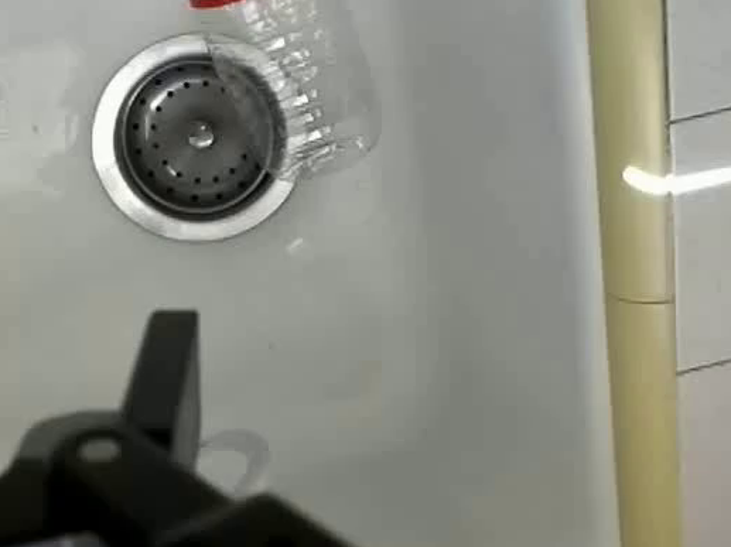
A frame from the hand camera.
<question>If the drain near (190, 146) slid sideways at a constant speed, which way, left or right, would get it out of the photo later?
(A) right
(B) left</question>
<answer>(A)</answer>
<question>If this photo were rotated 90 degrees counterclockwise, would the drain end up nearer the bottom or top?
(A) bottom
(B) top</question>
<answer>(A)</answer>
